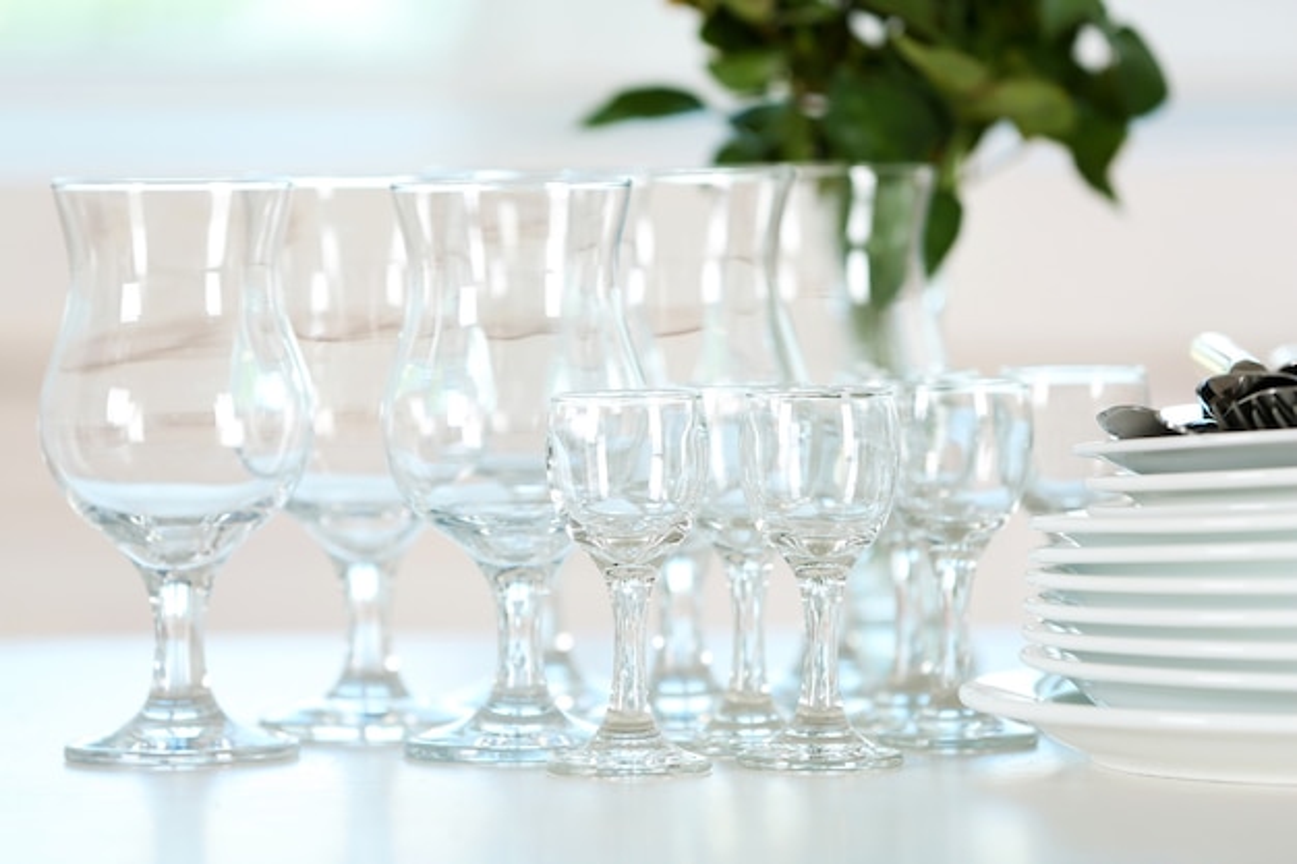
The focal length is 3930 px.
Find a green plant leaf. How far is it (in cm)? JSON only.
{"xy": [643, 104], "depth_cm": 164.0}
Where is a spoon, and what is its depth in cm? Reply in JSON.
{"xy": [1134, 421], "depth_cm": 120.8}
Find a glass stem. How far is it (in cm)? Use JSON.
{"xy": [954, 614], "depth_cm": 131.2}
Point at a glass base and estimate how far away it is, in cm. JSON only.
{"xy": [183, 742], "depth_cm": 125.4}
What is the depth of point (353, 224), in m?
1.408
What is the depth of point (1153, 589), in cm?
115.7
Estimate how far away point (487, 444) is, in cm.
124.5
